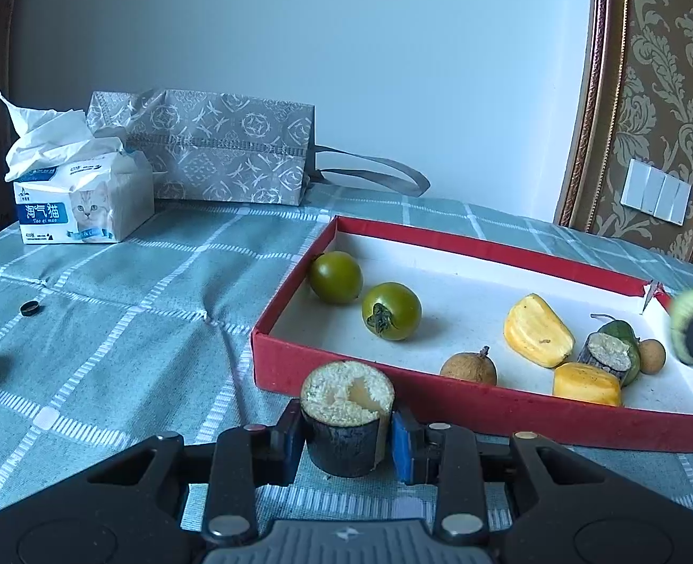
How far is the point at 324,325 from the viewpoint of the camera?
0.243m

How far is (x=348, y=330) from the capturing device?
0.794 ft

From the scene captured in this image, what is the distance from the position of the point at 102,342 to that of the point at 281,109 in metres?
0.303

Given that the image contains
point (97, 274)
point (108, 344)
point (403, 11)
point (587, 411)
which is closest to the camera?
point (587, 411)

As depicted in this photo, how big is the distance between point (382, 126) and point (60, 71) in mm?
745

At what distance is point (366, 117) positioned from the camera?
66.5 centimetres

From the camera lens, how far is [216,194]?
414 mm

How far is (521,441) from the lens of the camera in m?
0.086

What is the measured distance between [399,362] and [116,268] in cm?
23.3

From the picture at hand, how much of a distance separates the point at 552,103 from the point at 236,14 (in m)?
0.598

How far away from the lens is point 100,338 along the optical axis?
20.8 cm

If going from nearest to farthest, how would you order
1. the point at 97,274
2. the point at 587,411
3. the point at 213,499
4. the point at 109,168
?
the point at 213,499 → the point at 587,411 → the point at 97,274 → the point at 109,168

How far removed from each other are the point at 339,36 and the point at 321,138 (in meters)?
0.195

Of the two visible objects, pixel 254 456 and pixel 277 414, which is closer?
pixel 254 456

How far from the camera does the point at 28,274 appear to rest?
258mm

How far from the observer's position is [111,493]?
0.194 feet

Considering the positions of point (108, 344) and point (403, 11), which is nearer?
point (108, 344)

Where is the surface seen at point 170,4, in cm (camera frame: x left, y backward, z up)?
(34.0, -58.4, 55.3)

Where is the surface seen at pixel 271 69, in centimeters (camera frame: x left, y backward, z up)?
(13.5, -64.2, 38.7)

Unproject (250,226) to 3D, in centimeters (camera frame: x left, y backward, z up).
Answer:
(9.5, -38.2, 5.5)

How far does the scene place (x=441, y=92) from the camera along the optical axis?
0.630 meters

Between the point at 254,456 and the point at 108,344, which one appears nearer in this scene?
the point at 254,456

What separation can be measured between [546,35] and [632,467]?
70.4 centimetres
